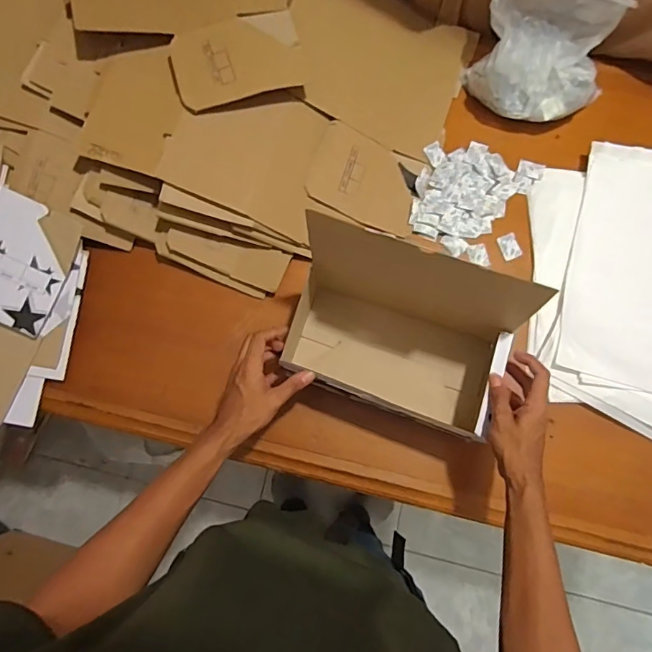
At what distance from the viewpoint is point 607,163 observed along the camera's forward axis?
760 mm

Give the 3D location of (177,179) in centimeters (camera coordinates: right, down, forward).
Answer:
(-21.3, -20.9, 69.5)

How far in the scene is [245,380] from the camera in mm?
582

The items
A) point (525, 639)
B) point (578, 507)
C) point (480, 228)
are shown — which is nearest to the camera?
point (525, 639)

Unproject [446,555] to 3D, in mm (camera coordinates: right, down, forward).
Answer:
(342, 649, 1378)

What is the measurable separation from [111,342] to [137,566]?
1.337 ft

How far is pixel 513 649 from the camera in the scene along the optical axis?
447 mm

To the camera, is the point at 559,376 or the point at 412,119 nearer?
the point at 559,376

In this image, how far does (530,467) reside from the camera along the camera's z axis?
0.533 m

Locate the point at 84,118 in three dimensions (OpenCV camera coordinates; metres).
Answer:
(-0.368, -0.316, 0.742)

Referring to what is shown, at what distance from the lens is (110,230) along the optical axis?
77.1cm

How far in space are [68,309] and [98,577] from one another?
45.6 centimetres

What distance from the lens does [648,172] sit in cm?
76.1

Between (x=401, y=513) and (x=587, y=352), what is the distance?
893 millimetres

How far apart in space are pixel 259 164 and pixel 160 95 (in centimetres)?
17.9

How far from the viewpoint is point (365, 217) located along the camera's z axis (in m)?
0.776

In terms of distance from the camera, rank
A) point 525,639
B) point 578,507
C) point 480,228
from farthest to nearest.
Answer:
point 480,228, point 578,507, point 525,639

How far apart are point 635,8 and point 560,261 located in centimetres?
38.3

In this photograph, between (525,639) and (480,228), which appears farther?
(480,228)

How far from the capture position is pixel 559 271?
74.7cm

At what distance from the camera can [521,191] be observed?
79.6 centimetres

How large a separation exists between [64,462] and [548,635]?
1.519 metres
